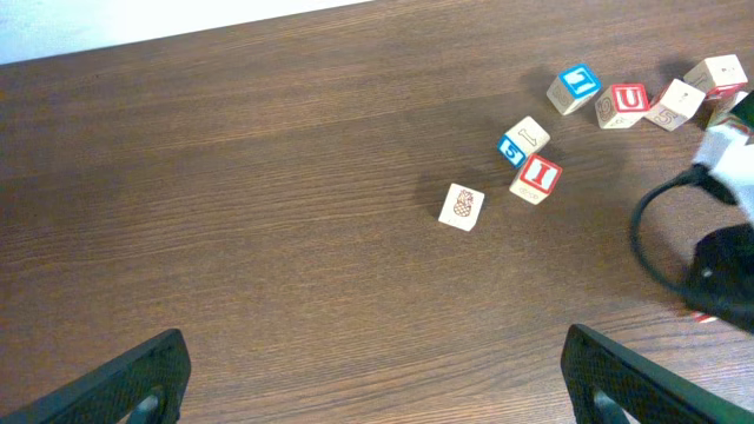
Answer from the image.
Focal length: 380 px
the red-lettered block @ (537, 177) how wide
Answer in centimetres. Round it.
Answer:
3
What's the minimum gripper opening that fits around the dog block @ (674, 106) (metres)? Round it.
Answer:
0.03
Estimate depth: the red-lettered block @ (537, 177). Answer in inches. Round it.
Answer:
13
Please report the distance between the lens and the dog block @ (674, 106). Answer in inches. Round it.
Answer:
14
